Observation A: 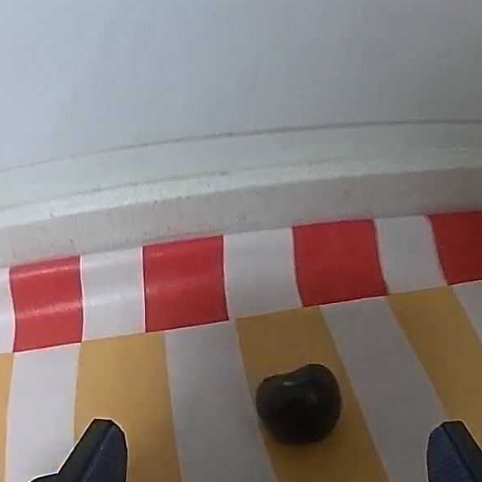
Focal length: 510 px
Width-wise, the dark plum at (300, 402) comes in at 30 mm.
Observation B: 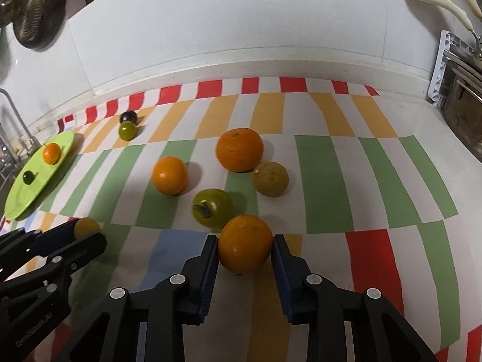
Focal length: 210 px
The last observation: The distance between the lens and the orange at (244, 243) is 103 mm.
